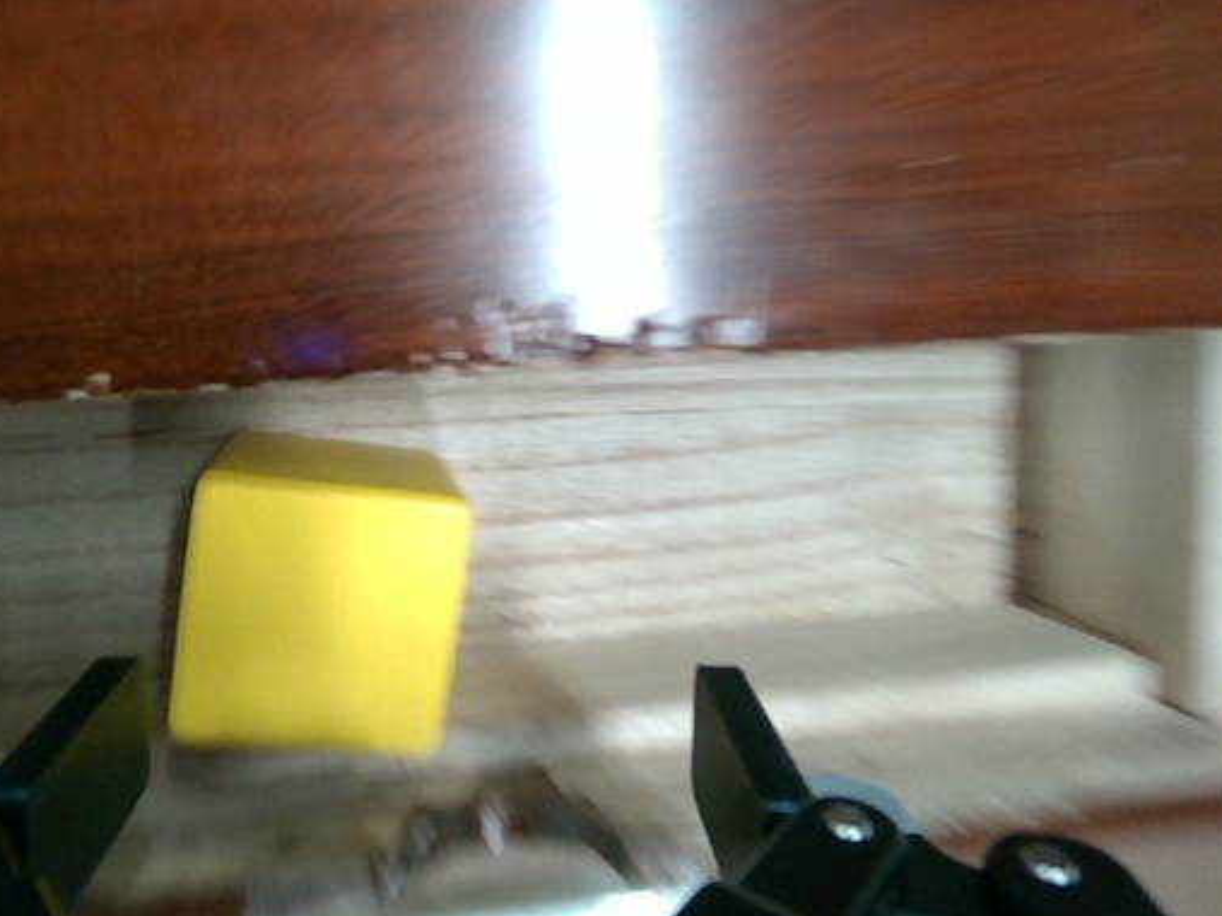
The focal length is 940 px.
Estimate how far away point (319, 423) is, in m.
0.220
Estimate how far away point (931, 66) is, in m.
0.145
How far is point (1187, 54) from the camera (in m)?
0.152
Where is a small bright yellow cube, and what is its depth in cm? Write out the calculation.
Location: (326, 555)
Opposite edges: (184, 583), (459, 615)
Apparent size = √((459 − 184)² + (615 − 583)²) = 277 px
Actual size ≈ 5.5 cm
Depth = focal length × actual size ÷ apparent size = 940 × 5.5 ÷ 277 = 18.7 cm
